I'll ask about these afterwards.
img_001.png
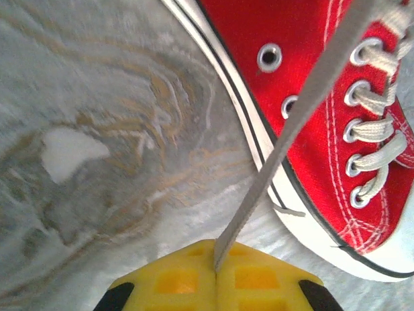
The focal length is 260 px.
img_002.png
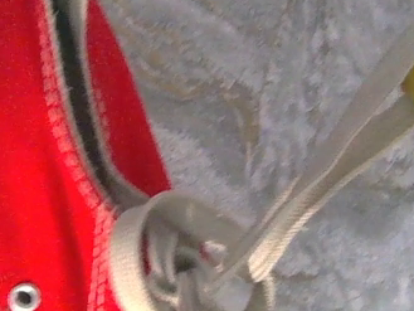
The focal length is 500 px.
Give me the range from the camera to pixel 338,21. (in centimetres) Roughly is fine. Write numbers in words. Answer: Thirty centimetres.
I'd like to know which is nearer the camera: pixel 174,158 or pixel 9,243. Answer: Pixel 9,243.
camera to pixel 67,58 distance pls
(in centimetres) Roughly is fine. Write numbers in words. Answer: Thirteen centimetres.
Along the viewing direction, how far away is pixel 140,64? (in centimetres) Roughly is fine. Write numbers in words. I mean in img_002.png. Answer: Twenty-two centimetres.
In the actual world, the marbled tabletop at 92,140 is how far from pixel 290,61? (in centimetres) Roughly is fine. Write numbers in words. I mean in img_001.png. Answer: Seven centimetres.
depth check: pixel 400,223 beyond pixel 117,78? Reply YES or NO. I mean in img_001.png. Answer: YES.
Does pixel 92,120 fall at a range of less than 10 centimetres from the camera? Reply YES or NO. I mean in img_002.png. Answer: NO.
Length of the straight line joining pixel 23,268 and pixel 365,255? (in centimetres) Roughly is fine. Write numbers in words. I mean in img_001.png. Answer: Fourteen centimetres.
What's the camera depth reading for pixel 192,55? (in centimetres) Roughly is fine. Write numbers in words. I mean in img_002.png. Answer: Twenty-three centimetres.
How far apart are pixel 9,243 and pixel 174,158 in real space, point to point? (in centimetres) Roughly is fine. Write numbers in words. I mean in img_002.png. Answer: Ten centimetres.
